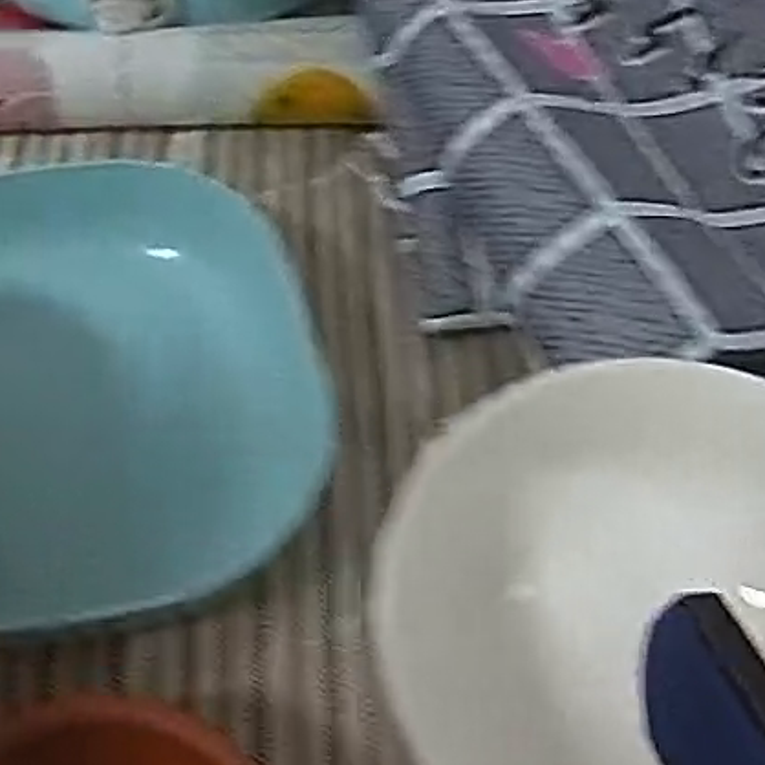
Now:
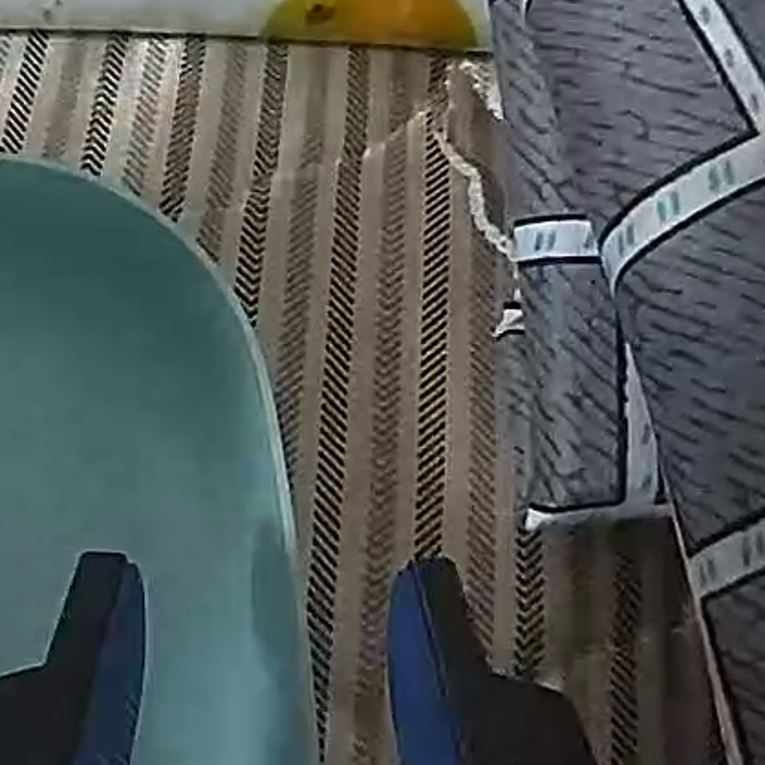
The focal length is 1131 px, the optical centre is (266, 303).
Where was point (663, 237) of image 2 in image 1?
[466, 149]
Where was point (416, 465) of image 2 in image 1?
[362, 320]
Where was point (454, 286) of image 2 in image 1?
[375, 239]
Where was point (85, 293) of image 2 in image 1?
[173, 229]
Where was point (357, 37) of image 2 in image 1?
[306, 120]
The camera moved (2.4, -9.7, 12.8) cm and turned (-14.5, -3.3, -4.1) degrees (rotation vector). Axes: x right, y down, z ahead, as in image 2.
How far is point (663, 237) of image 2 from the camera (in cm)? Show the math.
Same point in image 1: (466, 149)
Lens distortion: too large to triangulate
Depth ≈ 13.6 cm
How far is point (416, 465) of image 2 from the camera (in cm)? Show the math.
Same point in image 1: (362, 320)
Lens distortion: small
Corrected for the turn = (362, 320) rotated by (14.5, 3.3, 4.1) degrees = (441, 37)
Shift in y = 37 − 465 = -428 px
Pixels from centre = 37 − 303 = -266 px
Depth = (focal length × move down − pixels from centre × move ahead) / shift = (1131 × (-9.7) − (-266) × 12.8) / (-428) = (-10970.7 − (-3404.8)) / (-428) = -7565.9 / (-428) = 17.7 cm
